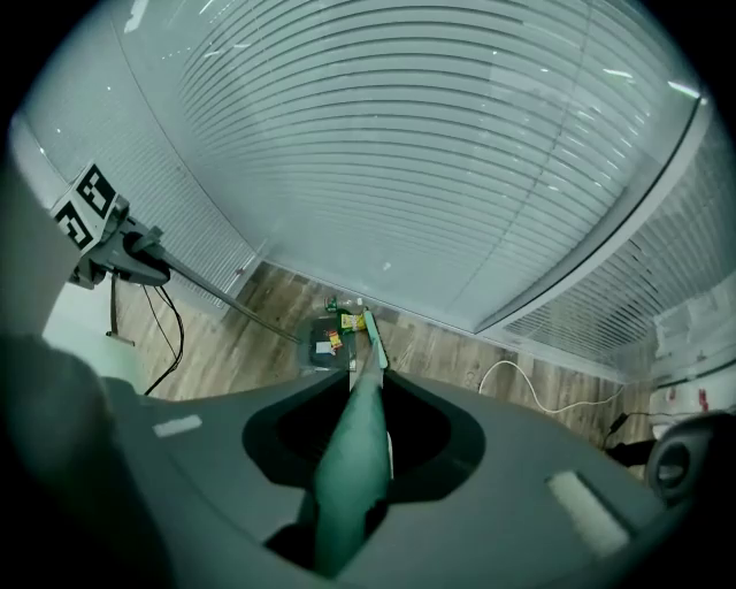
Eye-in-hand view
**Question:** Is it more than 4 in from the camera to pixel (485, 169)? (Y/N)
**Answer:** Y

**Question:** How far does pixel (360, 320) sit from pixel (270, 213)? A rough figure will do.
**Answer:** 22 in

**Question:** Where along the depth axis is pixel (372, 222), counting from the camera? A rough figure will do.
**Answer:** 17 in

**Question:** depth from camera for pixel (453, 148)
A rough figure will do.
**Answer:** 8 in

